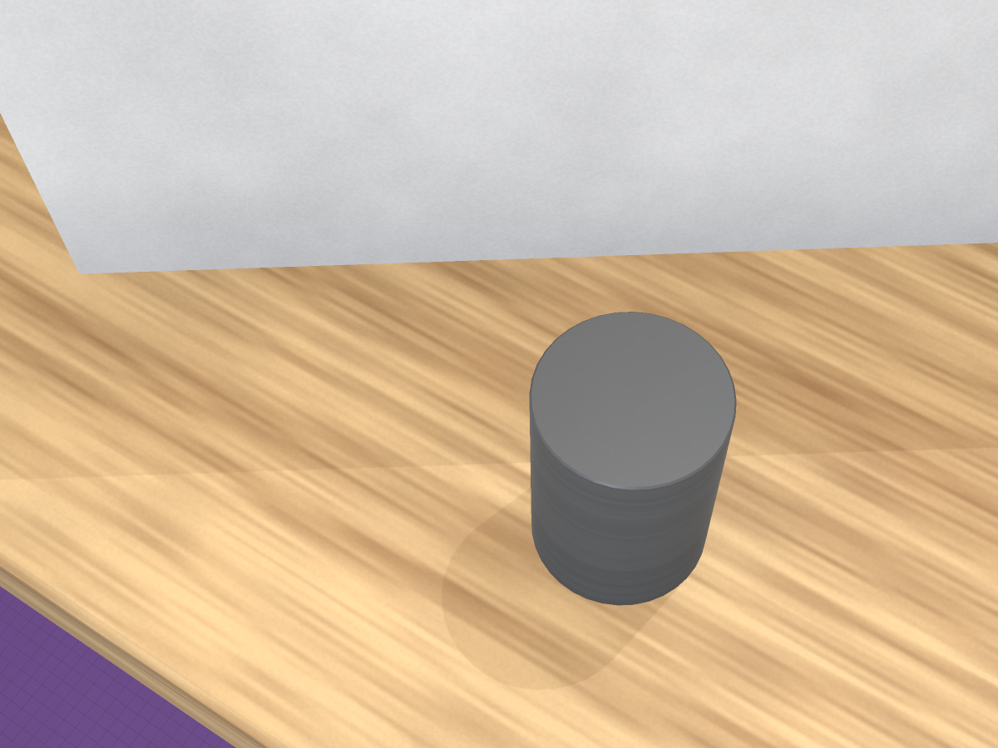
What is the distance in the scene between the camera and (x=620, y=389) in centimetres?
23.9

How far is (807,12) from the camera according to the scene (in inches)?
10.02

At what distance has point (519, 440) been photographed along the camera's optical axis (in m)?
0.293

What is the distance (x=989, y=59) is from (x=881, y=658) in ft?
0.384

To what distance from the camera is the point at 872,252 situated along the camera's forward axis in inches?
12.45

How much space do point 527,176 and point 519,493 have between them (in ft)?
0.219

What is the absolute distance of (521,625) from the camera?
0.272 m

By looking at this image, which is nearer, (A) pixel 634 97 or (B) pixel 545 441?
(B) pixel 545 441

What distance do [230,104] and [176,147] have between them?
1.8 cm

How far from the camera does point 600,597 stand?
271 millimetres

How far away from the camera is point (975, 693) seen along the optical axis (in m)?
0.262

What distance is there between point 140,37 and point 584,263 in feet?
0.365

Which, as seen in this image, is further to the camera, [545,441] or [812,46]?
[812,46]

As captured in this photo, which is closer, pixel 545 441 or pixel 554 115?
pixel 545 441

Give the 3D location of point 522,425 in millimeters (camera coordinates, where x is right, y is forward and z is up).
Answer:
(5, 295, -11)

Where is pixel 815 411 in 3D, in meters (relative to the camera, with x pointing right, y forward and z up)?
(0.067, 0.295, -0.008)

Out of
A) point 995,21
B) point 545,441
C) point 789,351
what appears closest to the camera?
point 545,441

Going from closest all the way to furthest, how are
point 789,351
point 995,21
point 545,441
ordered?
point 545,441, point 995,21, point 789,351

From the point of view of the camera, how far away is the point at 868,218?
30.8cm

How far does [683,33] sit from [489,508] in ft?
0.334

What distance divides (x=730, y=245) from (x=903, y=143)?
0.152ft

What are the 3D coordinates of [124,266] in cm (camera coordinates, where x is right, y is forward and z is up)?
(-8.6, 31.7, 2.5)

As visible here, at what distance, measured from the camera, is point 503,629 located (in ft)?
0.891
